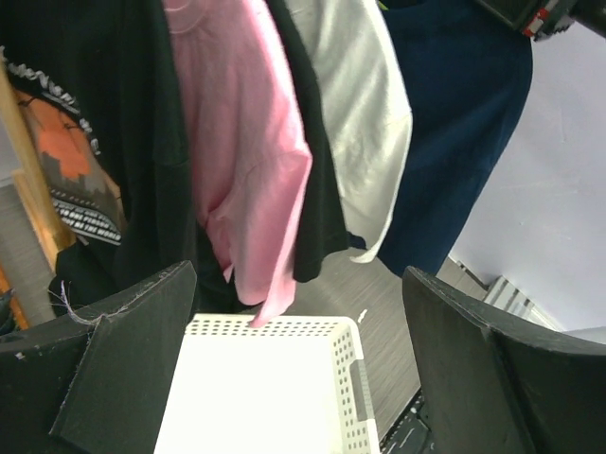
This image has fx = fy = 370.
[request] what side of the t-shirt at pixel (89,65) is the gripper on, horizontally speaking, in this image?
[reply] right
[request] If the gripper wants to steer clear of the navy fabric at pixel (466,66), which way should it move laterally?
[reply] left
